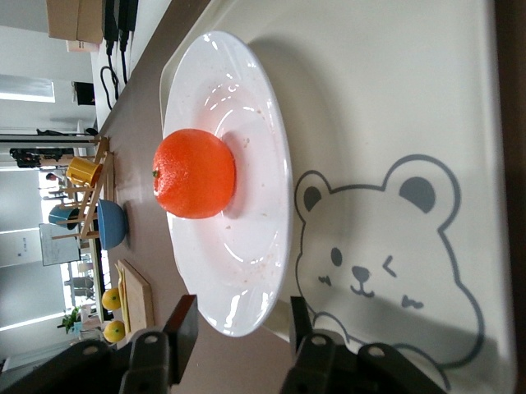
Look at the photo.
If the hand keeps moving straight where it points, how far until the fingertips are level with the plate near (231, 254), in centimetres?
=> Estimated 11.8 centimetres.
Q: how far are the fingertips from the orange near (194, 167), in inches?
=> About 4.5 inches from the orange near (194, 167).
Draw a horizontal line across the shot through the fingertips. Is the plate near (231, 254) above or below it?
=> The plate near (231, 254) appears above the fingertips in the shot.
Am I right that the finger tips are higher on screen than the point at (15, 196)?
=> No.
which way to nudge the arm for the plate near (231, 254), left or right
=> Left for the plate near (231, 254).
